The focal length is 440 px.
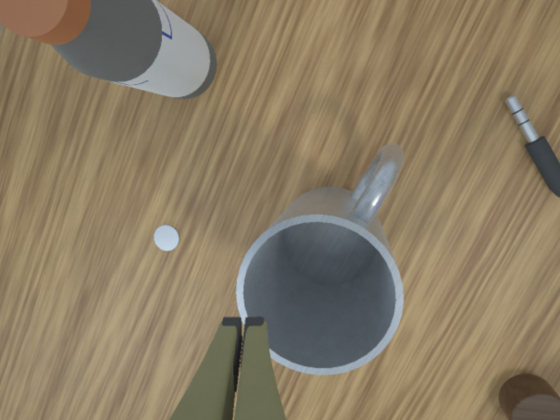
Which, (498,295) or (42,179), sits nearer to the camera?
(498,295)

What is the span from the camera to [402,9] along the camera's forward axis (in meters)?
0.265

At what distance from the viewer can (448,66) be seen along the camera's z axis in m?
0.265

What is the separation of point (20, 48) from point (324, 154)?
0.223 m

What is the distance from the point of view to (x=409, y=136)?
0.275 meters

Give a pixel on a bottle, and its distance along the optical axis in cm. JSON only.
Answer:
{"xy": [111, 34], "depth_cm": 17.6}

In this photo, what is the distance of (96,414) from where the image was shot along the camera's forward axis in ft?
1.122

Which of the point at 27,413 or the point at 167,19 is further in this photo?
the point at 27,413

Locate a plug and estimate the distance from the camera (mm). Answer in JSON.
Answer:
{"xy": [541, 152], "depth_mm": 254}

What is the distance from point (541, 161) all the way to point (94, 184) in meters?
0.290

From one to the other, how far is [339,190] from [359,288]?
0.200ft

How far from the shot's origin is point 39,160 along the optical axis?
317mm

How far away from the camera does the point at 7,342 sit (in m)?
0.345

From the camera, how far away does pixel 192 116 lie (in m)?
0.295

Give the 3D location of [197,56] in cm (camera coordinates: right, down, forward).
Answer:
(-4.7, -8.7, 25.1)

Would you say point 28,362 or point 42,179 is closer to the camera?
point 42,179

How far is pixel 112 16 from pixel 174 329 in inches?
8.68

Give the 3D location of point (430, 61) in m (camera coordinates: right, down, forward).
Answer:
(0.092, -0.090, 0.266)

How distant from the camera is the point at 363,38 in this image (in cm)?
27.0

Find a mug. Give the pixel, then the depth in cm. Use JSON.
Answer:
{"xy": [328, 276], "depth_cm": 29.2}

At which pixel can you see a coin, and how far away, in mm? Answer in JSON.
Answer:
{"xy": [167, 238], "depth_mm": 309}

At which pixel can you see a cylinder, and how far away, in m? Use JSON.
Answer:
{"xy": [533, 404], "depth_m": 0.263}
